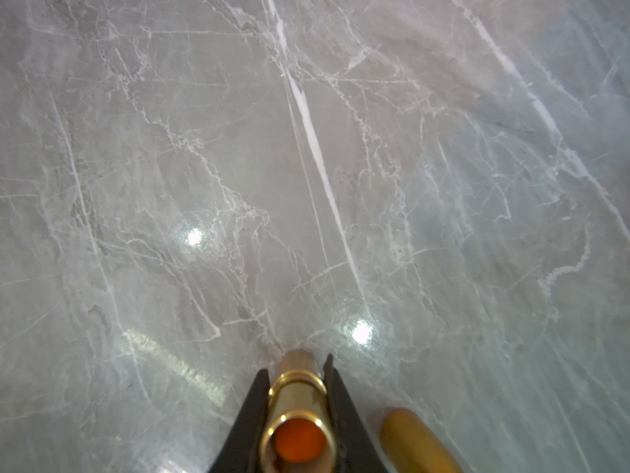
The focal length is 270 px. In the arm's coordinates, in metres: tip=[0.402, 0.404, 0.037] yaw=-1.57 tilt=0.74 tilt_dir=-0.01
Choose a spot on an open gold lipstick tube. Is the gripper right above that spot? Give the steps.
Open gold lipstick tube: at (298, 414)
Spot straight below the gripper: (299, 382)
Error right in the picture ≈ -0.001 m
Error up in the picture ≈ 0.003 m
Picture right, in the arm's axes = (cos(yaw), sin(yaw)) = (cos(-1.57), sin(-1.57)) = (0.001, -1.000)
Picture up, in the arm's axes = (-sin(yaw), cos(yaw)) = (1.000, 0.001)
Move = error right × picture right + error up × picture up = -0.001 × (0.001, -1.000) + 0.003 × (1.000, 0.001) = (0.003, 0.001) m
New position = tip + move = (0.402, 0.404) + (0.003, 0.001) = (0.405, 0.405) m
Distance to move = √(0.003² + 0.001²) = 0.003 m
Lined up (within 0.02 m)? 0.003 < 0.02, so yes
